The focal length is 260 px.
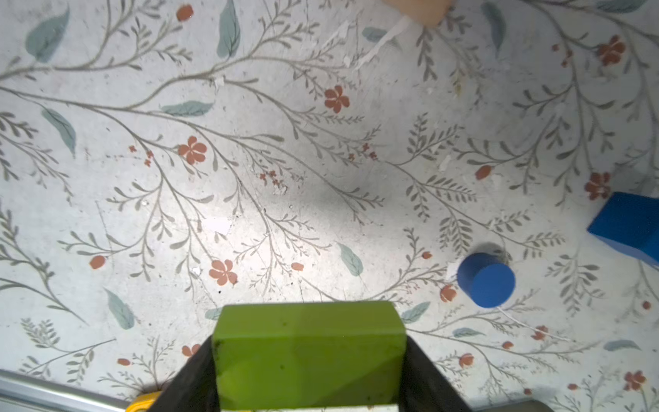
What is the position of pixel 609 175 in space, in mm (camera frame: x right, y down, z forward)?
(181, -19, 182)

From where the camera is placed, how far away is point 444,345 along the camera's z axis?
7.84 inches

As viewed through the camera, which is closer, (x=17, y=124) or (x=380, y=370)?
(x=380, y=370)

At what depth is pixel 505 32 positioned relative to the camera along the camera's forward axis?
6.02 inches

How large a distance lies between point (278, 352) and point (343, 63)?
0.137 metres

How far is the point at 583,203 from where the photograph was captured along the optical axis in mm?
185

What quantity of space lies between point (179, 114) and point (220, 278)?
3.86 inches

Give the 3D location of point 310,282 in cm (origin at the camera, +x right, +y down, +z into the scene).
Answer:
(-1.4, 4.8, 17.5)

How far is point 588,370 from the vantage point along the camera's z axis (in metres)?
0.219

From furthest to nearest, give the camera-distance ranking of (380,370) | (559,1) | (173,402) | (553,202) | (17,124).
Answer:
(553,202) > (559,1) > (17,124) > (380,370) > (173,402)

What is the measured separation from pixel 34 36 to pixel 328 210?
0.181 metres

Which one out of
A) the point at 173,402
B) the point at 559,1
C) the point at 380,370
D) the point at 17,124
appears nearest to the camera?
the point at 173,402

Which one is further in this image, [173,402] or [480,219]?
[480,219]

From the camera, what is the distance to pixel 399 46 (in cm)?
14.8

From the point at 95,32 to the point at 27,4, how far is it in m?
0.034

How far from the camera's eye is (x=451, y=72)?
0.154 metres

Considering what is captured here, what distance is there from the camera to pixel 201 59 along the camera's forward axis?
136 millimetres

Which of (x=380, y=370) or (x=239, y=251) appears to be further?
(x=239, y=251)

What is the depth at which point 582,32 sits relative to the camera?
0.158 m

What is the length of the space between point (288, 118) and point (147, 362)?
184 mm

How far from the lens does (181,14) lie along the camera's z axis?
13.0cm

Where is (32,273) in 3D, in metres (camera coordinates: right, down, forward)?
(-0.188, 0.040, 0.152)
